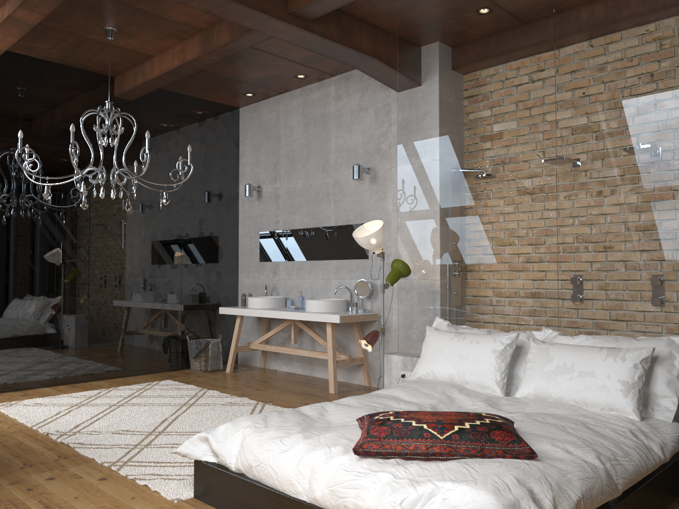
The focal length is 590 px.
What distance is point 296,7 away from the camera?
4.42 m

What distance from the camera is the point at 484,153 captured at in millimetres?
4482

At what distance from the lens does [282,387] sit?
6.01m

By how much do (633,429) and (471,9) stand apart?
3280 millimetres

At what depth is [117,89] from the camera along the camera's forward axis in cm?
652

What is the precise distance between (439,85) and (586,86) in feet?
4.00

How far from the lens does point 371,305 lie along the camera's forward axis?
6077 mm

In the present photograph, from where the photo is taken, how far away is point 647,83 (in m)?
3.68

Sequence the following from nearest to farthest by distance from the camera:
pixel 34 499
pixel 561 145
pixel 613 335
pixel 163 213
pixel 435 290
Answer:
1. pixel 34 499
2. pixel 613 335
3. pixel 561 145
4. pixel 435 290
5. pixel 163 213

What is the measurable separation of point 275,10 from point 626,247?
2.99m

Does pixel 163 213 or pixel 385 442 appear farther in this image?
pixel 163 213

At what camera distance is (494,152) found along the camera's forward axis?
14.5 feet

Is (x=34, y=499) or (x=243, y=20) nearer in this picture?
(x=34, y=499)

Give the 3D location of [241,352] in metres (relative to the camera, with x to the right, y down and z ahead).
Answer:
(-1.27, 1.27, 7.62)

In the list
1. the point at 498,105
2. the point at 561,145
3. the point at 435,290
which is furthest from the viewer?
the point at 435,290

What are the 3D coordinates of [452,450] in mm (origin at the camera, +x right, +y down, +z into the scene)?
(457, 792, 2377)

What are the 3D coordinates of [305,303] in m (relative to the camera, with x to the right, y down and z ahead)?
(-0.38, 0.54, 6.49)

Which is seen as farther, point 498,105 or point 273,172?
point 273,172

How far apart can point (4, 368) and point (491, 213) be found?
15.8ft

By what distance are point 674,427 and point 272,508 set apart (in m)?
2.10

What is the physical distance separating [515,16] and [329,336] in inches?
129

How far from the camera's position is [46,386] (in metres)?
5.99

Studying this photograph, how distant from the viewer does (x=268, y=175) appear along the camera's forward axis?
24.1 ft
